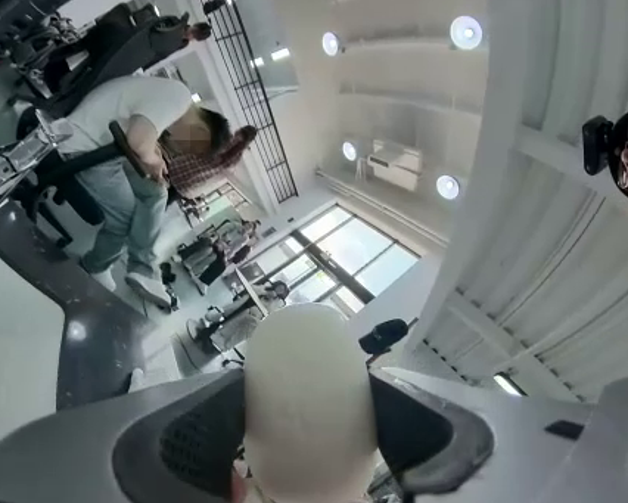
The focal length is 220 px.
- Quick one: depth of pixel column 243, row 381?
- 3.1 in.
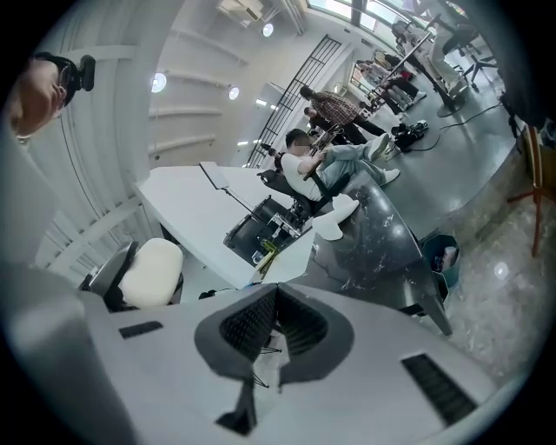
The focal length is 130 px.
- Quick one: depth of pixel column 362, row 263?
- 8.5 in.
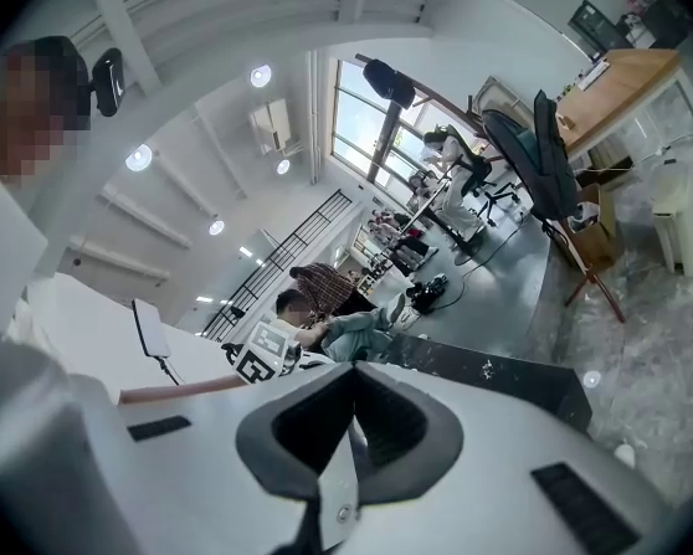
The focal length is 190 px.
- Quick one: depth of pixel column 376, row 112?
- 144.0 in.
